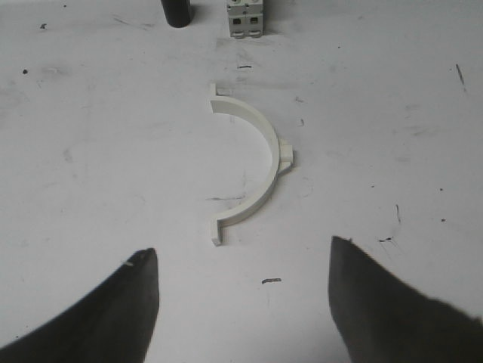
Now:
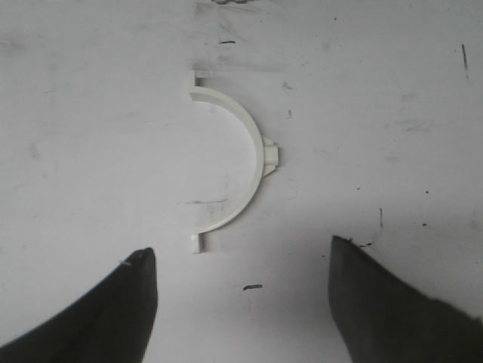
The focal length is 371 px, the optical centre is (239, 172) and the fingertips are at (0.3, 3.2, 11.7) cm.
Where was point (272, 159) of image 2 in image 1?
[287, 155]
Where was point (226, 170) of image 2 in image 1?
[243, 170]
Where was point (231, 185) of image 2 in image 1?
[248, 183]
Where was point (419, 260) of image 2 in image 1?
[441, 255]
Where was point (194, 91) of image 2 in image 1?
[216, 99]
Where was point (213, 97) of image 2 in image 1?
[232, 105]
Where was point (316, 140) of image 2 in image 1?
[329, 143]
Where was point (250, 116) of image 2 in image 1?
[267, 120]
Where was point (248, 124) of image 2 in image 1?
[264, 130]
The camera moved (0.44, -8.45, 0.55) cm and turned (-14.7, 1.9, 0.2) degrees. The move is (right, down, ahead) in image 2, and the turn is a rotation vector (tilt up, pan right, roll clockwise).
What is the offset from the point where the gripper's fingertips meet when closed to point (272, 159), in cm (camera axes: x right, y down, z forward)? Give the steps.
In image 1: (287, 155)
Lens distortion: small
Corrected for the turn = (287, 155) rotated by (14.7, -1.9, -0.2) degrees = (276, 56)
Shift in y = 56 − 159 = -103 px
Pixels from centre = 56 − 172 = -116 px
Depth = (focal length × move down − pixels from centre × move ahead) ÷ shift = (371 × (-8.45) − (-116) × 0.55) ÷ (-103) = (-3134.95 − (-63.8)) ÷ (-103) = -3071.15 ÷ (-103) = 29.8 cm
Right of the camera = (x − centre x) × depth ÷ focal length = (272 − 239) × 29.8 ÷ 371 = 2.7 cm
Down from the camera = (y − centre y) × depth ÷ focal length = (159 − 172) × 29.8 ÷ 371 = -1.0 cm
From the fingertips = (right, down, depth) − fingertips = (2.7, -1.0, 29.8) − (0.3, 3.2, 11.7) = (2.4, -4.2, 18.1) cm
Between the fingers? no
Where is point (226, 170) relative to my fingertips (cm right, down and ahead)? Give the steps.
In image 1: (243, 170)
Lens distortion: small
Corrected for the turn = (243, 170) rotated by (14.7, -1.9, -0.2) degrees = (230, 73)
Shift in y = 73 − 170 = -97 px
Pixels from centre = 73 − 172 = -99 px
Depth = (focal length × move down − pixels from centre × move ahead) ÷ shift = (371 × (-8.45) − (-99) × 0.55) ÷ (-97) = (-3134.95 − (-54.45)) ÷ (-97) = -3080.5 ÷ (-97) = 31.8 cm
Right of the camera = (x − centre x) × depth ÷ focal length = (226 − 239) × 31.8 ÷ 371 = -1.1 cm
Down from the camera = (y − centre y) × depth ÷ focal length = (170 − 172) × 31.8 ÷ 371 = -0.2 cm
From the fingertips = (right, down, depth) − fingertips = (-1.1, -0.2, 31.8) − (0.3, 3.2, 11.7) = (-1.4, -3.4, 20.1) cm
Between the fingers? no
